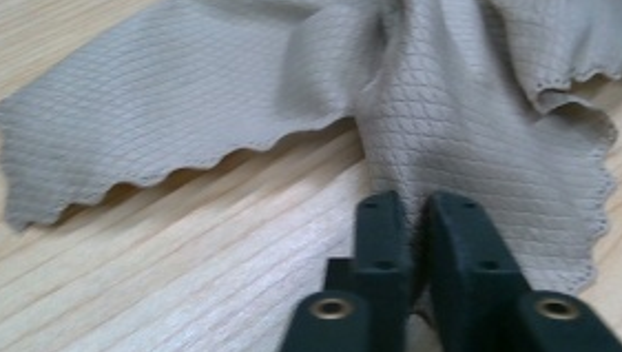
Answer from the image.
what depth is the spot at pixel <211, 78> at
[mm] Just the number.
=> 142
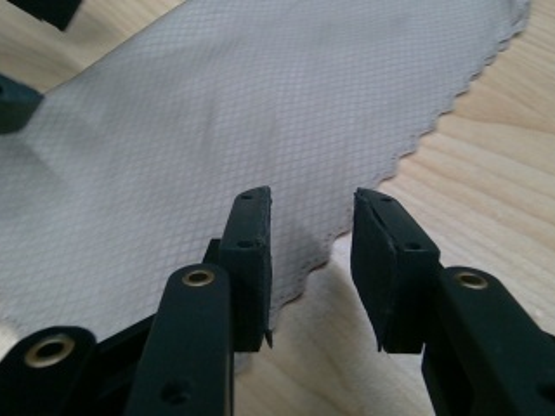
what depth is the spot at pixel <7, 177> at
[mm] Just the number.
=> 135
